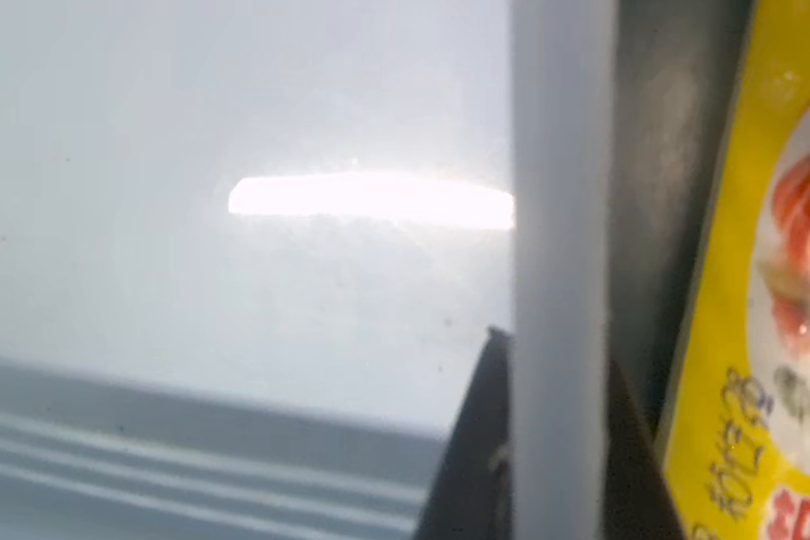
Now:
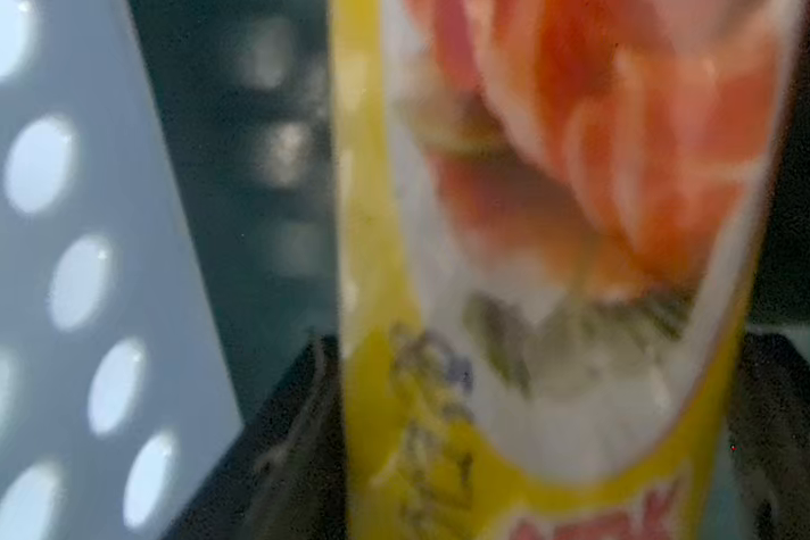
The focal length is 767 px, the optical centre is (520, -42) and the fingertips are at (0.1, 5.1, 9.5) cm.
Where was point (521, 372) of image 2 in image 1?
[800, 411]
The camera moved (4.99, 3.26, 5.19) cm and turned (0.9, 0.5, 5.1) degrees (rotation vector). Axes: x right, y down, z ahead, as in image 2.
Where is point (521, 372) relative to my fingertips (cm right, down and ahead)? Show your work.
Same point in image 1: (800, 411)
Lens distortion: small
Without the rotation = (800, 411) rotated by (-0.9, -0.5, -5.1) degrees = (835, 399)
Shift in x = 835 - 521 = 314 px
Pixels from centre = 835 - 520 = 315 px
Depth = (focal length × move right - pixels from centre × move ahead) / shift = (767 × 4.99 - 315 × 5.19) / 314 = (3827.33 - 1634.85) / 314 = 2192.48 / 314 = 7.0 cm
Right of the camera ≈ 0.0 cm
Down from the camera ≈ 3.5 cm
Offset = (right, down, depth) - fingertips = (0.0, 3.5, 7.0) - (0.1, 5.1, 9.5) = (-0.1, -1.6, -2.5) cm
Between the fingers? no
